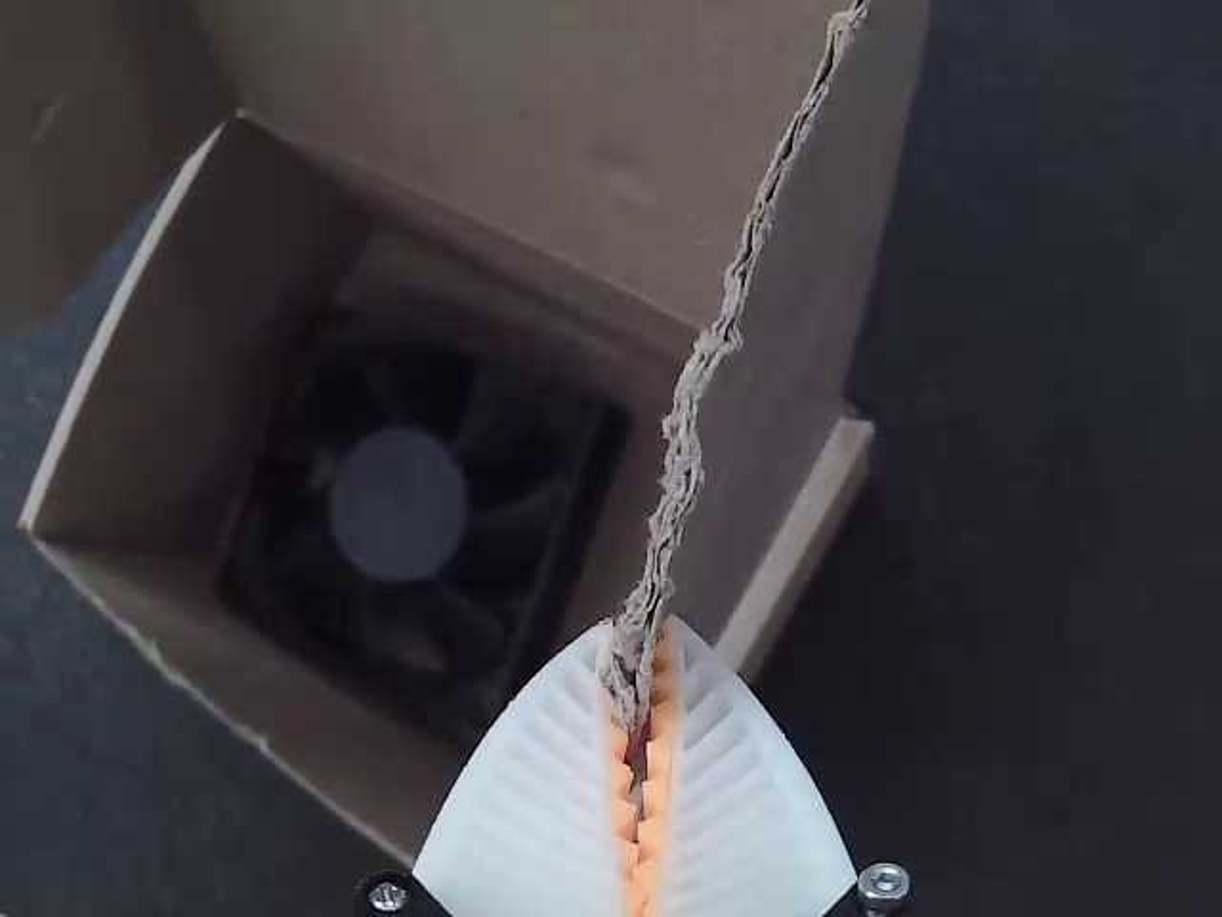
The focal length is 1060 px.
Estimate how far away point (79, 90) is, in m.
0.19
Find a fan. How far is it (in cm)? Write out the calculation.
Pixel: (411, 526)
Edges: (359, 689), (472, 356)
Size in the image = sqrt((472 - 359)^2 + (689 - 356)^2) = 352 px
True size: about 9.9 cm
Depth = focal length * true size / size in the image = 1060 * 9.9 / 352 = 29.8 cm
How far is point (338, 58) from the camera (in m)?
0.20
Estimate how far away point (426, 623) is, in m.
0.28
